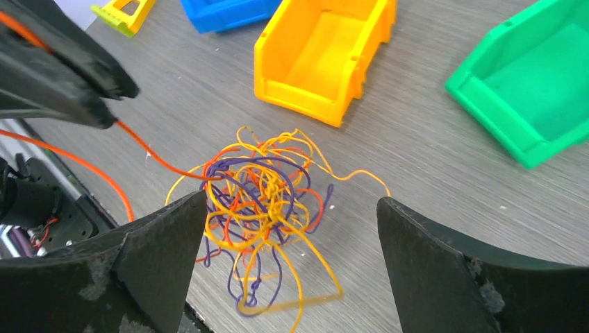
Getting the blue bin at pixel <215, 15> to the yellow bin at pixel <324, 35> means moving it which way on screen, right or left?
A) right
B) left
A)
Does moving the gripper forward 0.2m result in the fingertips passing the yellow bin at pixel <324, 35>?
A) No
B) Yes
A)
